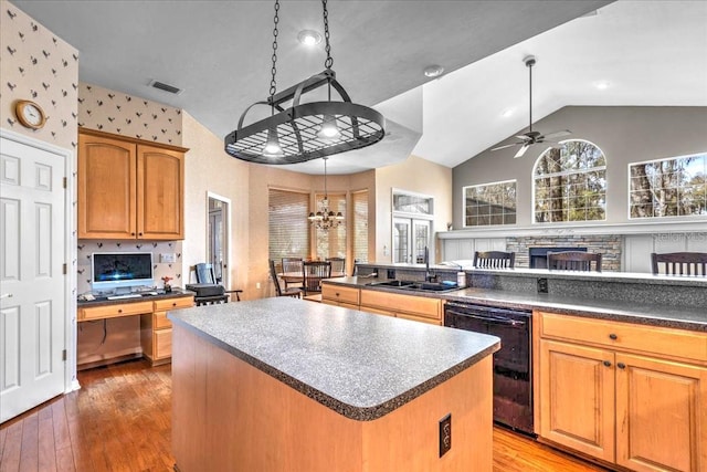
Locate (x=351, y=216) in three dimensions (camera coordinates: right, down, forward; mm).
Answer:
(-36, -435, 7527)

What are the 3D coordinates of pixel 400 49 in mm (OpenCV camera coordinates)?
(378, -1503, 2773)

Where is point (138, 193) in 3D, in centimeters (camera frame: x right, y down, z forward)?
(-221, -43, 355)

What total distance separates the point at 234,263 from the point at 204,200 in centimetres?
148

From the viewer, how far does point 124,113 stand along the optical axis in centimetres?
368

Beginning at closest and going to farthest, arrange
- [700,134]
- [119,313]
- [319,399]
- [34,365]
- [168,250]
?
[319,399], [34,365], [119,313], [168,250], [700,134]

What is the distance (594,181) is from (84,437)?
867 centimetres

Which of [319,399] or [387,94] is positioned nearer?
[319,399]

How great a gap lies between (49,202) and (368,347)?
296 centimetres

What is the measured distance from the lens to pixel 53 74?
2768 millimetres

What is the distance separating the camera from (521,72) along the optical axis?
18.8ft

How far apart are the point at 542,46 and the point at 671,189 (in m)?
3.76

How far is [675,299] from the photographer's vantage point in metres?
2.00

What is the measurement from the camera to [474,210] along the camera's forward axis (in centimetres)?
883

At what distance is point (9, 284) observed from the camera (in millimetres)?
2479

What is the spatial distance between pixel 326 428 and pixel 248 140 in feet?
4.14

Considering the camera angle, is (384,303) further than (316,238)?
No

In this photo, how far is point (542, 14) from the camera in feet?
7.65

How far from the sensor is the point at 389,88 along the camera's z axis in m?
3.51

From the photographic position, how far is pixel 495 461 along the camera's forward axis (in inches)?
78.4

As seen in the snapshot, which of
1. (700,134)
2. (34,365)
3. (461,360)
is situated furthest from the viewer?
(700,134)

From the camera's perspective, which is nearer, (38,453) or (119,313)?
(38,453)

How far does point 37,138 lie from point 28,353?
5.34 ft
